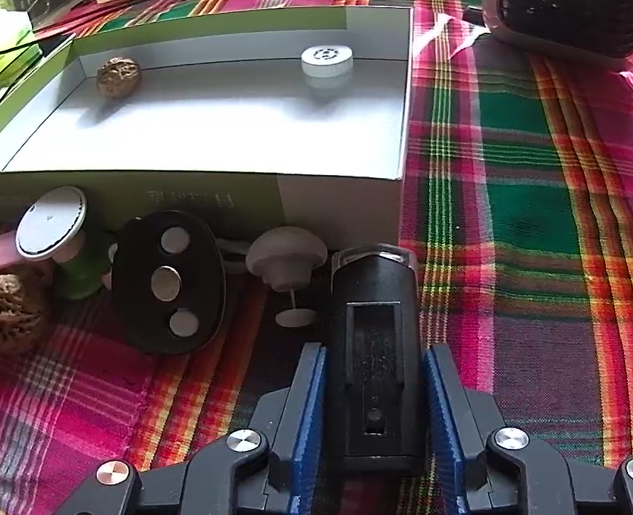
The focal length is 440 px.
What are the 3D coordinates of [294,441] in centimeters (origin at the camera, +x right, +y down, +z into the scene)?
(-0.5, 3.6, 8.0)

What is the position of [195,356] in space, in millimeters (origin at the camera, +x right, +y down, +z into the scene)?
(-40, 32, 136)

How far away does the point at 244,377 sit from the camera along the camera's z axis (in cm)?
13.0

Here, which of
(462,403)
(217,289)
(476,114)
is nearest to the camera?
(462,403)

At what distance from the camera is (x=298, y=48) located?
23.6 cm

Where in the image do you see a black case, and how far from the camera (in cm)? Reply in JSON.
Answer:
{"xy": [372, 338], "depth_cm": 10.9}

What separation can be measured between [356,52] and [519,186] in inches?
5.00

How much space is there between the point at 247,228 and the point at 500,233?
9.2cm

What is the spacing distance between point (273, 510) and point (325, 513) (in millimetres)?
44

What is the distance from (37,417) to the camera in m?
0.13

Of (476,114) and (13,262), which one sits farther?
(476,114)

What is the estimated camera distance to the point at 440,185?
0.17 m

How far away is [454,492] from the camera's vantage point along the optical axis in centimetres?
6.9

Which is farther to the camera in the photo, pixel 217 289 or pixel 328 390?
pixel 217 289

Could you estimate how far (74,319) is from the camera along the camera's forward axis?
15.0cm

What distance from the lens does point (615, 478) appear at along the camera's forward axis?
0.06 m

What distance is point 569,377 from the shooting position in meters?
0.12

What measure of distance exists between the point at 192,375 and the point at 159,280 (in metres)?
0.03
